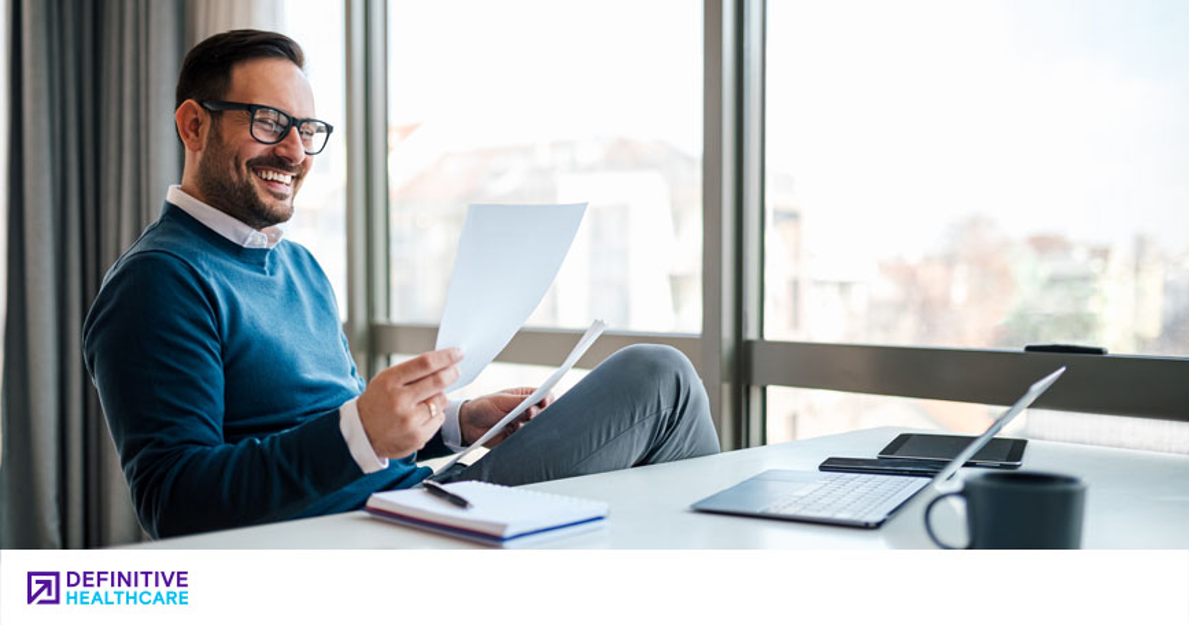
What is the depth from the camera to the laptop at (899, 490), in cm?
103.1
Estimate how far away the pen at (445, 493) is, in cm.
93.3
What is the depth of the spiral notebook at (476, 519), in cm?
87.8
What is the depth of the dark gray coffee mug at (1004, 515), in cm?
73.2
